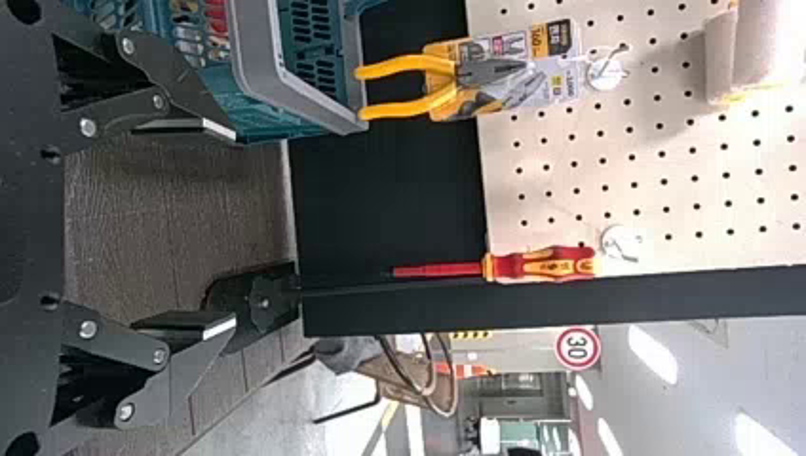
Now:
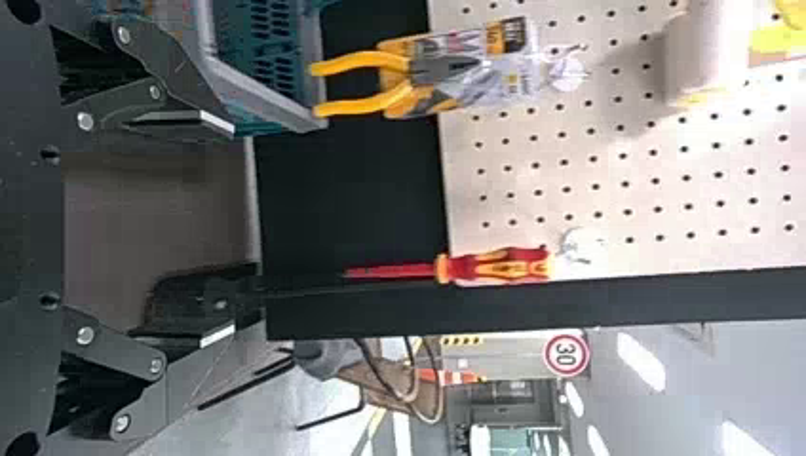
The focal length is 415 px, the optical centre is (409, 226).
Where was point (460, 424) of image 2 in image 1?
[470, 417]
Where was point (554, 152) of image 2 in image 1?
[592, 151]
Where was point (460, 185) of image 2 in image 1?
[499, 184]
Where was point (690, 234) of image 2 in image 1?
[730, 231]
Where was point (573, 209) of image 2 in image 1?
[611, 207]
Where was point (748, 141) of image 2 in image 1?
[789, 138]
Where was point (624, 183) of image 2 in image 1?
[662, 181]
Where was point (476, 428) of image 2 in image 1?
[485, 420]
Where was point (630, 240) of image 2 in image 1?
[668, 237]
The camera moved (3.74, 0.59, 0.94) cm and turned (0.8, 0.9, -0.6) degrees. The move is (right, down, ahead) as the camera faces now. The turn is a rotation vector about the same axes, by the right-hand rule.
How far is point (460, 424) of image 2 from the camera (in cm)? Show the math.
Match in image 1: (470, 417)
Lens distortion: small
Corrected for the turn = (470, 417) rotated by (-0.8, -0.9, 0.6) degrees = (462, 424)
Parallax in x = 462 - 460 = 2 px, too small to triangulate
Depth by eye ≈ 478.3 cm
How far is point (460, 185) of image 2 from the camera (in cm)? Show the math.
Match in image 1: (499, 184)
Lens distortion: small
Corrected for the turn = (499, 184) rotated by (-0.8, -0.9, 0.6) degrees = (492, 191)
Parallax in x = 492 - 460 = 32 px
Pixels from centre = 492 - 409 = 83 px
Depth = (focal length · move right - pixels from centre · move ahead) / parallax = (415 · 3.74 - 83 · 0.94) / 32 = (1552.1 - 78.02) / 32 = 1474.08 / 32 = 46.1 cm
